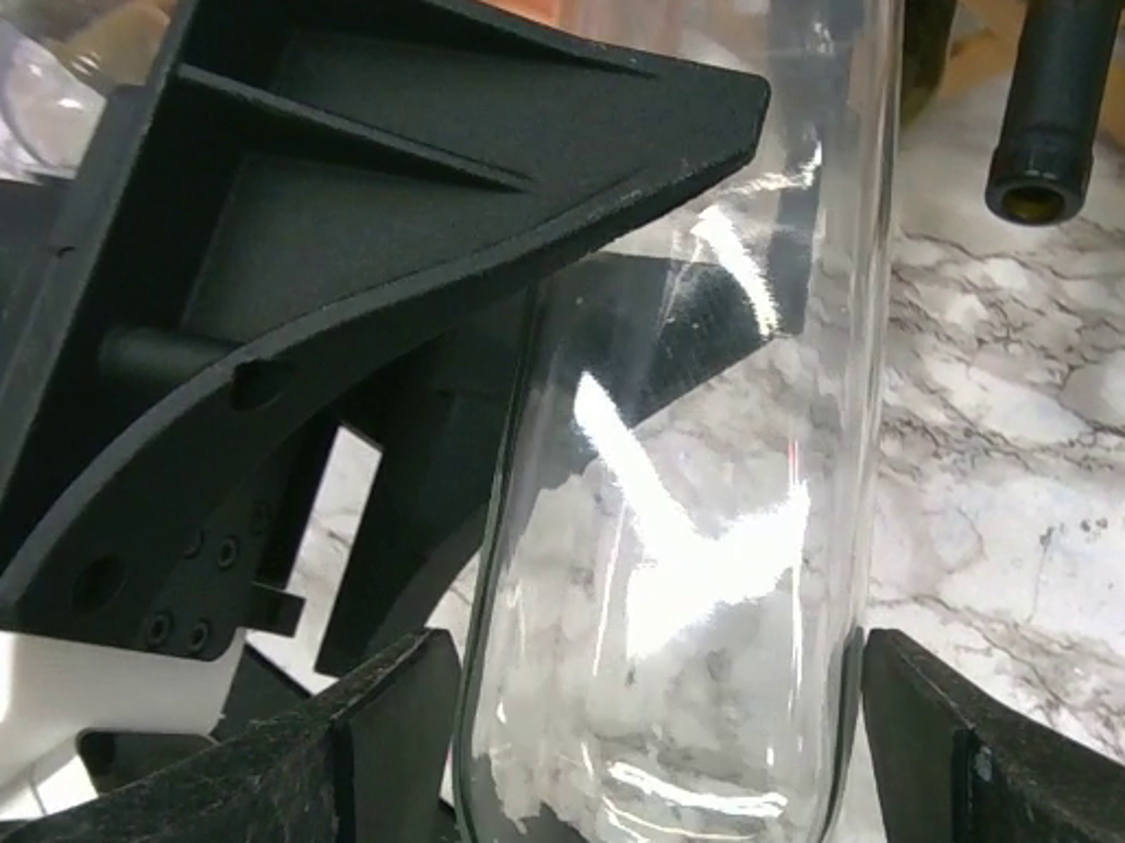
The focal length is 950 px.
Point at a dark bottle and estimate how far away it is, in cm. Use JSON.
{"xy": [1034, 180], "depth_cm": 27.6}
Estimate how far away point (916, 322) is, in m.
0.44
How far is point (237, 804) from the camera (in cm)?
8.1
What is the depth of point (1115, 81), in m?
0.37
